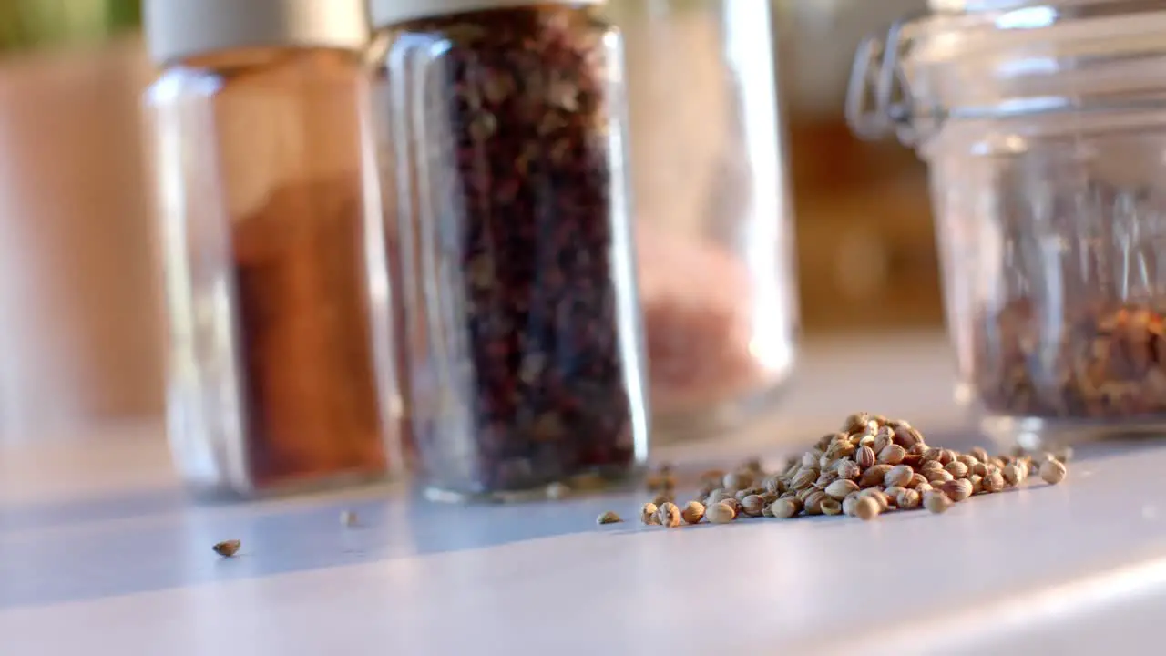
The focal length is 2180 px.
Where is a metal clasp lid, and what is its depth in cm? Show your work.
Position in the image: (882, 87)
Edges: (881, 137), (894, 22)
Apparent size = sqrt((894 - 881)^2 + (137 - 22)^2) = 116 px
Actual size ≈ 2.3 cm
Distance from the camera = focal length * actual size / apparent size = 2180 * 2.3 / 116 = 43.2 cm
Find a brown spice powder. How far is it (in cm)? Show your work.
Position in the image: (308, 334)
Edges: (301, 182), (312, 476)
Apparent size = sqrt((312 - 301)^2 + (476 - 182)^2) = 294 px
Actual size ≈ 5.9 cm
Distance from the camera = focal length * actual size / apparent size = 2180 * 5.9 / 294 = 43.7 cm
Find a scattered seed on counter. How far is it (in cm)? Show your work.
Position in the image: (854, 478)
Edges: (644, 507), (1070, 455)
Apparent size = sqrt((1070 - 644)^2 + (507 - 455)^2) = 429 px
Actual size ≈ 7.2 cm
Distance from the camera = focal length * actual size / apparent size = 2180 * 7.2 / 429 = 36.6 cm
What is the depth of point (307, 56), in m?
0.43
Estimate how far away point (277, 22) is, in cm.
42.6
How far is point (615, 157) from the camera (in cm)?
40.4
